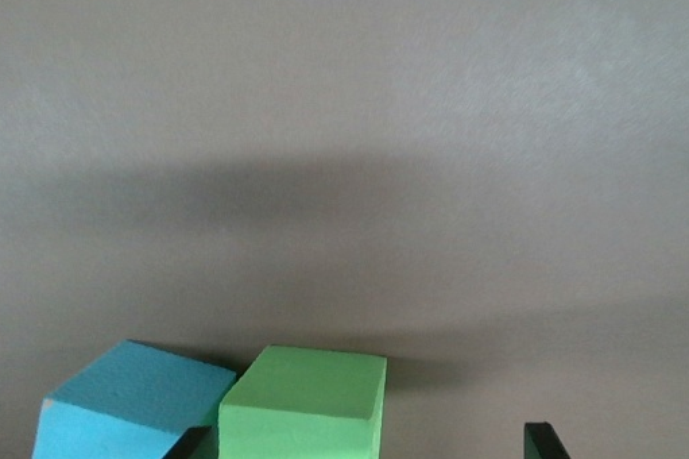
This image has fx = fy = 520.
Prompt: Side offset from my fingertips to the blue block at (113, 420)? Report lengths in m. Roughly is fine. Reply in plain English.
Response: From here, 0.10 metres to the left.

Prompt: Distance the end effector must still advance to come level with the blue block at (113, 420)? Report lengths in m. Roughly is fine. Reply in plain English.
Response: Approximately 0.04 metres.

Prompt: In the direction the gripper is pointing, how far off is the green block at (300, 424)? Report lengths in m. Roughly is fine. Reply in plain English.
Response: Still 0.03 metres.

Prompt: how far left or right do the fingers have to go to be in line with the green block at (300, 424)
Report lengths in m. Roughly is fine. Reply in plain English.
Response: Looks like 0.03 metres to the left.

